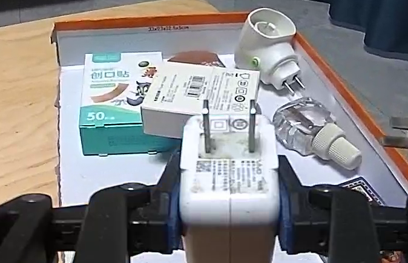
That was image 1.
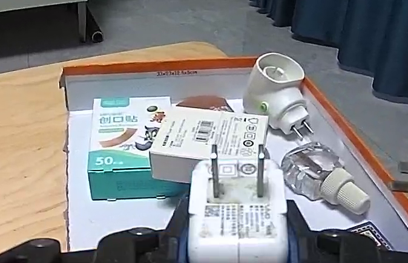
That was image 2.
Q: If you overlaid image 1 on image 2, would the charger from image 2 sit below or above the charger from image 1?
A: Below
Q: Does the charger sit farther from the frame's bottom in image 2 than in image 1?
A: No
